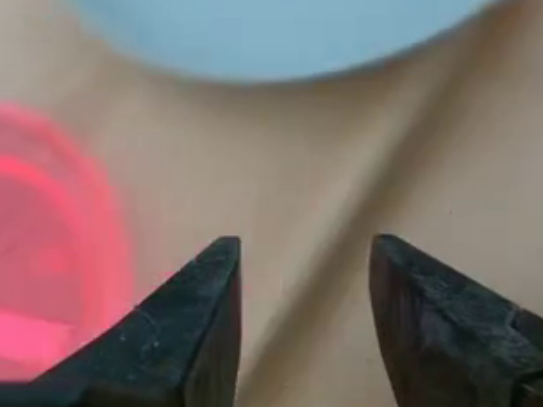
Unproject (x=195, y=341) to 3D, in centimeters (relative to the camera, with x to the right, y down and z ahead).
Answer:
(-0.9, 1.6, 6.8)

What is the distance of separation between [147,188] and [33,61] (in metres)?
0.07

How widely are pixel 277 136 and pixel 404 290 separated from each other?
4.01 inches

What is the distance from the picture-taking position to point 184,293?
0.267 ft

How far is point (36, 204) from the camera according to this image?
7.72 inches

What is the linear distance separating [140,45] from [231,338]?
113 millimetres

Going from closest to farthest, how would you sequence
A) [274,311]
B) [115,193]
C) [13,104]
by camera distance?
[274,311], [115,193], [13,104]

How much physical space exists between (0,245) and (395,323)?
5.94 inches

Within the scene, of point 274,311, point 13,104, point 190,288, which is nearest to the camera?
point 190,288

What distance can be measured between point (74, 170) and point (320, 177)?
85 millimetres

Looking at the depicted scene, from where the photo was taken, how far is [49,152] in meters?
0.20

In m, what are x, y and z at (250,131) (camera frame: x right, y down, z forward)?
(-0.007, -0.023, 0.185)

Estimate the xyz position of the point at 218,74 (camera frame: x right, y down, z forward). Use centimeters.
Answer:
(-1.6, -3.8, 16.7)

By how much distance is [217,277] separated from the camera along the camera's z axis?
8.7 centimetres

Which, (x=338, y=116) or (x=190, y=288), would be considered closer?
(x=190, y=288)

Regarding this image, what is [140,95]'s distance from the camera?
0.20m

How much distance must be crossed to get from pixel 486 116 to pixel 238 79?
0.329 feet

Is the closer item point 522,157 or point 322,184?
point 322,184

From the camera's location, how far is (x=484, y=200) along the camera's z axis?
0.20 meters

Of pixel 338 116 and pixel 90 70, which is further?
pixel 90 70

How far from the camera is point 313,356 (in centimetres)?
20.7

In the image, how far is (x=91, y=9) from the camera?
179mm

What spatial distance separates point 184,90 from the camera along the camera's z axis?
0.20 m
